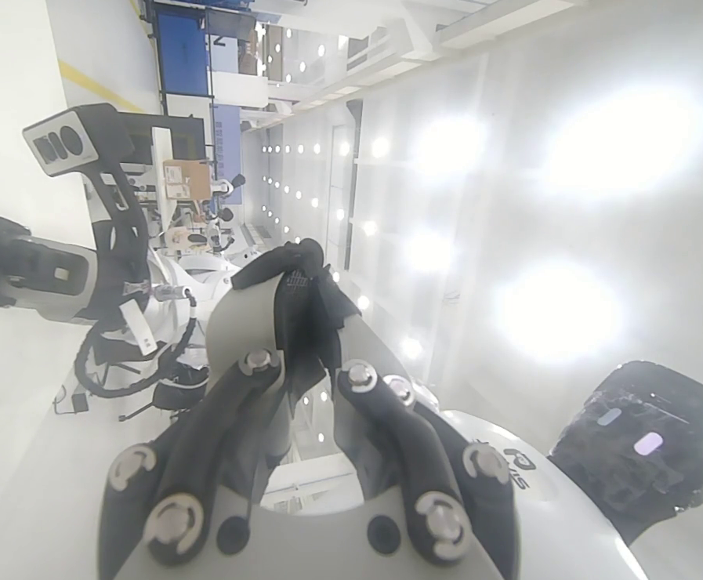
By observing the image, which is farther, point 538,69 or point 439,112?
point 439,112

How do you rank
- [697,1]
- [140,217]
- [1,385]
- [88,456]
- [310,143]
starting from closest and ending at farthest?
[140,217], [1,385], [88,456], [697,1], [310,143]

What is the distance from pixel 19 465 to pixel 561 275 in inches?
176.56

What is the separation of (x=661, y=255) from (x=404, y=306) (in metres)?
3.065

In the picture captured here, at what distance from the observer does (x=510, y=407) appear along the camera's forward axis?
4.435 metres

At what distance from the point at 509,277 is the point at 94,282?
4657 millimetres

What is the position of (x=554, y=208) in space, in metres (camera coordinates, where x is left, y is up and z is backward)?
(-2.170, 0.885, -4.040)

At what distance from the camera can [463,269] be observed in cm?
487.8

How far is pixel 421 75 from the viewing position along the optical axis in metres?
5.303

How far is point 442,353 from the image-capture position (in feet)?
17.073

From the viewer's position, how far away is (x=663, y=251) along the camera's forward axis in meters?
3.402

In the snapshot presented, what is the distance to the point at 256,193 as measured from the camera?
6386 mm

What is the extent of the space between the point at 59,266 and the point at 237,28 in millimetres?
6023

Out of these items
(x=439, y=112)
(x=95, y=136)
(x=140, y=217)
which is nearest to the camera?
(x=95, y=136)

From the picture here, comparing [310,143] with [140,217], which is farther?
[310,143]

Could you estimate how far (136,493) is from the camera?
0.214ft

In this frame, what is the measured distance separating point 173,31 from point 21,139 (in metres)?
5.721

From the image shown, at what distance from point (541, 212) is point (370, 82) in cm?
357.0

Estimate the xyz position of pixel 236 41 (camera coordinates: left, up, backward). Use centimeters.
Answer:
(182.6, 388.3, -524.9)

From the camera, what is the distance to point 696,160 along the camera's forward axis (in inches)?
127.79

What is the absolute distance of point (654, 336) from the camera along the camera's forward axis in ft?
11.400

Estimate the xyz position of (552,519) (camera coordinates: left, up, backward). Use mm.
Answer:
(-204, -237, -388)

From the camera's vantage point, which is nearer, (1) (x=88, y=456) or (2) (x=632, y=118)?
(1) (x=88, y=456)
